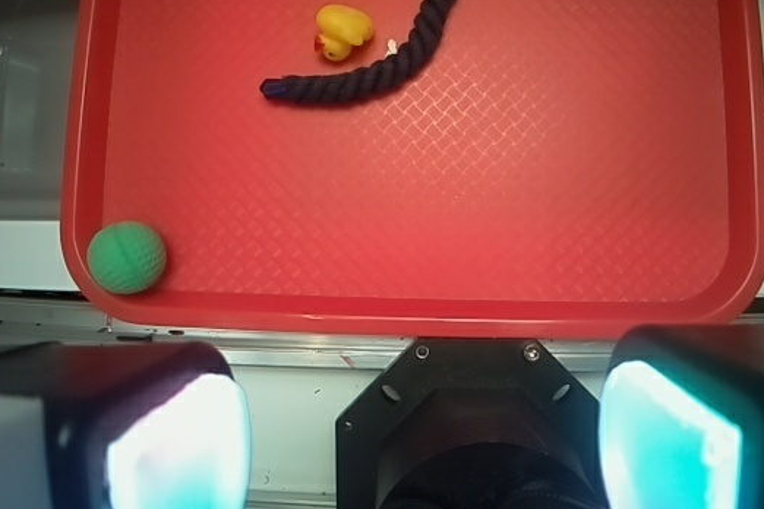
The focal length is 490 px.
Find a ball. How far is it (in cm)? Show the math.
Pixel: (128, 256)
Opposite edges: (87, 258), (166, 258)
Apparent size = 166 - 87 = 79 px
True size ≈ 4.5 cm
Distance from the camera = focal length · true size / apparent size = 490 · 4.5 / 79 = 27.9 cm
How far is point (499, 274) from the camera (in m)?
0.289
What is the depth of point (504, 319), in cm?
27.3
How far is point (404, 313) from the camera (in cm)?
27.6
